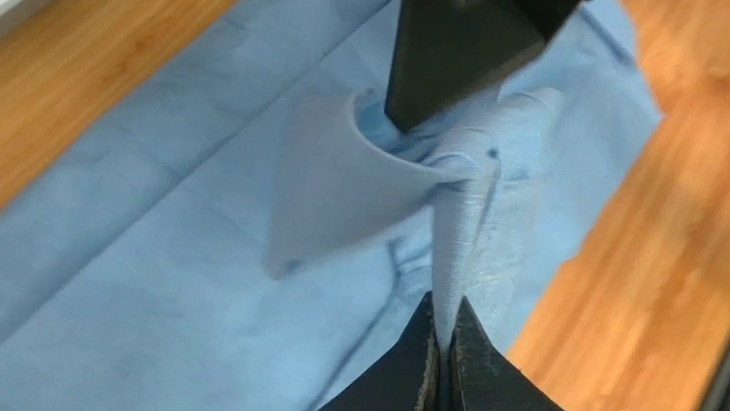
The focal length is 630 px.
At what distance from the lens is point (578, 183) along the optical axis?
17.57 inches

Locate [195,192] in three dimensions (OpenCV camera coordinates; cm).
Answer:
(-9.3, -0.7, 36.9)

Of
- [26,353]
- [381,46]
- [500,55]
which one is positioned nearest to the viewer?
[500,55]

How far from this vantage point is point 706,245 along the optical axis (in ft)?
1.54

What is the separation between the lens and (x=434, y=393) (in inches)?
3.38

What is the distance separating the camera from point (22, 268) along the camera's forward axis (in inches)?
13.27

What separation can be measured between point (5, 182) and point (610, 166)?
0.38 meters

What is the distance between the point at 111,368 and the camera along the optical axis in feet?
1.11

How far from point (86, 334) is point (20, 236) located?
0.06 meters

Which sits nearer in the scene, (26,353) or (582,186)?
(26,353)

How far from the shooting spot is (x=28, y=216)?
0.34 metres

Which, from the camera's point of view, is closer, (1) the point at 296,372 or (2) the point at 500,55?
(2) the point at 500,55

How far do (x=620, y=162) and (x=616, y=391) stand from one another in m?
0.17

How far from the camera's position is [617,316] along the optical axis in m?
0.43

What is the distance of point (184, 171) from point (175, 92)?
0.152ft

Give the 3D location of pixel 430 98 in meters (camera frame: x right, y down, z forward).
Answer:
(0.025, -0.039, 0.228)

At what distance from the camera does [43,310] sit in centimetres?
33.4

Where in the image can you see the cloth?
[460,205]
